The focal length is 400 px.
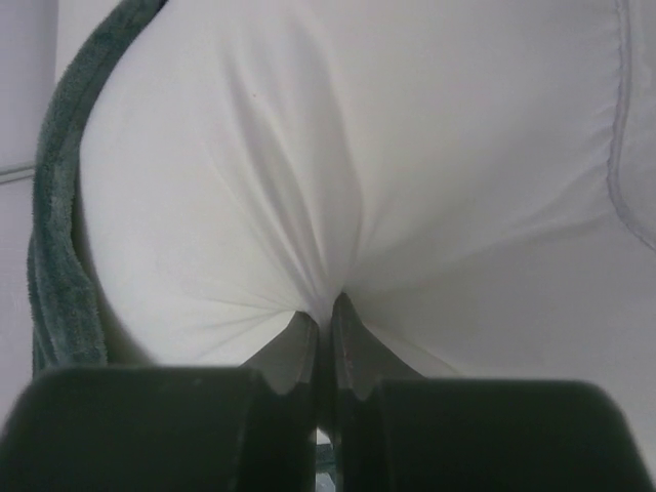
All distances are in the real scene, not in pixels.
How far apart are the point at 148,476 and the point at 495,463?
2.5 centimetres

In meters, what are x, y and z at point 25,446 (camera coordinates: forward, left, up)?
(0.030, 0.023, -0.015)

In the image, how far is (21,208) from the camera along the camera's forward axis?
0.910m

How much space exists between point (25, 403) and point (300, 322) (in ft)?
0.249

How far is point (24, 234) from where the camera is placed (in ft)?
2.936

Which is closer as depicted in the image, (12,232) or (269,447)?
(269,447)

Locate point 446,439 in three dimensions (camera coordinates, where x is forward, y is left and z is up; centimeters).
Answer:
(3.0, -0.9, -1.4)

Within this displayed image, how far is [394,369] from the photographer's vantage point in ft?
0.257

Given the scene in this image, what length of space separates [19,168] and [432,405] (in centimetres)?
114.5

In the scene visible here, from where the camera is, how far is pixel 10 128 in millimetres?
774

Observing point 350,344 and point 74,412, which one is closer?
point 74,412

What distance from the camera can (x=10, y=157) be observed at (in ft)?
2.787

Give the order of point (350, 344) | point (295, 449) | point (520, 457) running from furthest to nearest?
point (350, 344)
point (295, 449)
point (520, 457)

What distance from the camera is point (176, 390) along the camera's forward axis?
0.033 meters

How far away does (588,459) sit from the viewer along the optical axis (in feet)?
0.096

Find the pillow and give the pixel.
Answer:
[359,154]

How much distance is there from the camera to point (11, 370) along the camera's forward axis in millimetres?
791

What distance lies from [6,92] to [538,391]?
935 mm
